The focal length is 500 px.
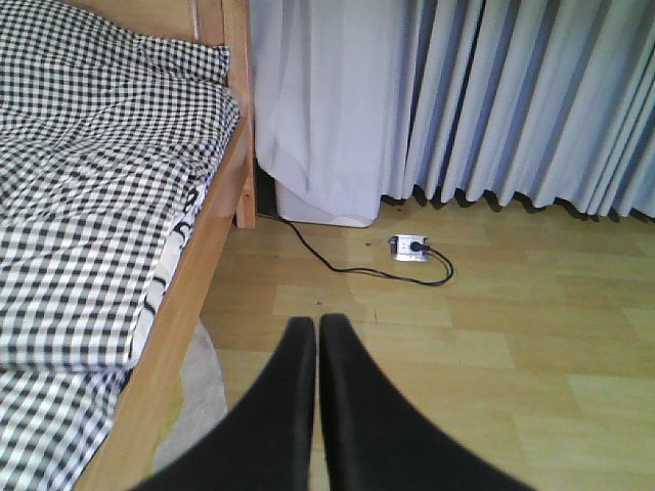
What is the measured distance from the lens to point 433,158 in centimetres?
176.3

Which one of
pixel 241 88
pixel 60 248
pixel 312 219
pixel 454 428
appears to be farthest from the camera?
pixel 312 219

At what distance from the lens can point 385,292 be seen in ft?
4.90

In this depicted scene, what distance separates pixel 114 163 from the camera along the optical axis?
881 millimetres

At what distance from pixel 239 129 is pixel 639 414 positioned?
3.972 ft

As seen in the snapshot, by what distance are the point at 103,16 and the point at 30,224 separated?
33.51 inches

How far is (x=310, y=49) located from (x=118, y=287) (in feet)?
3.17

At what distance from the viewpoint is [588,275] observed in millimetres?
1597

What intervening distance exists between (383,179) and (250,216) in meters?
0.47

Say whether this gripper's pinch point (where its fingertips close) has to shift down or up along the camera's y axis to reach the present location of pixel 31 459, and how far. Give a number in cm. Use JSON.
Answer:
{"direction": "down", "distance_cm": 21.8}

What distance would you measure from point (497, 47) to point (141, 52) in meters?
1.05

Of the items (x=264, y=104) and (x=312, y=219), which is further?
(x=312, y=219)

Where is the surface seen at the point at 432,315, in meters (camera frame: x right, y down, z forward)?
(0.324, 0.257, 1.421)

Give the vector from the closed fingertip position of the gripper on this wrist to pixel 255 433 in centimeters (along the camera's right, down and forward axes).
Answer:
(-0.9, -0.1, -4.9)

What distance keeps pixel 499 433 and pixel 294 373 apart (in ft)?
3.94

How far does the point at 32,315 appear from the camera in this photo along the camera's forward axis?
0.62 meters

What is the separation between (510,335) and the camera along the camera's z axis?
1.38 meters

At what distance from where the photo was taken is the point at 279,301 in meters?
1.44

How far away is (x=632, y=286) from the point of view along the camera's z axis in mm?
1557

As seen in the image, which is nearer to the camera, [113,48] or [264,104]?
[113,48]

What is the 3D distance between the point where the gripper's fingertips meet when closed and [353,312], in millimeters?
1321

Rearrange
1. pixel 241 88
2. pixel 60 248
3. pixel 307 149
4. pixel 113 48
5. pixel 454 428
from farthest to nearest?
1. pixel 307 149
2. pixel 241 88
3. pixel 113 48
4. pixel 454 428
5. pixel 60 248

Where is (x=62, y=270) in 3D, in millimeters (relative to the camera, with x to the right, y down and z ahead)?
(-330, 61, 663)

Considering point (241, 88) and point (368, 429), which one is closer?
point (368, 429)

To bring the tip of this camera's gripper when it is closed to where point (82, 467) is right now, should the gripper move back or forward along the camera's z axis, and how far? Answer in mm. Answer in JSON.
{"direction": "forward", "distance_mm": 467}

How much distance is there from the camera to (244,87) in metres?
1.43

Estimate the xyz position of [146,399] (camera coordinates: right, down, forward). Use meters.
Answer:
(-0.257, 0.266, 0.772)
